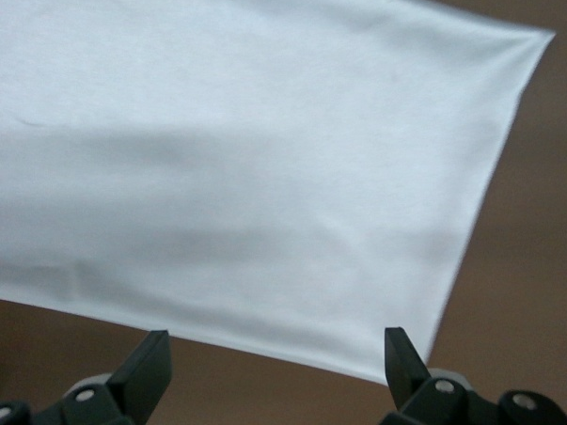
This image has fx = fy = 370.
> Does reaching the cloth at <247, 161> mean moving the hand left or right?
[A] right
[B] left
B
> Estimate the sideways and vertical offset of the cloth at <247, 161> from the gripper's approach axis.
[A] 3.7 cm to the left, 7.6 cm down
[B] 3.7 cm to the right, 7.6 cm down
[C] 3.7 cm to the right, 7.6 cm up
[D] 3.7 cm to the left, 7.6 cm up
D
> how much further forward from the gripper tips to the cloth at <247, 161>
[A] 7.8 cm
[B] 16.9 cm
B
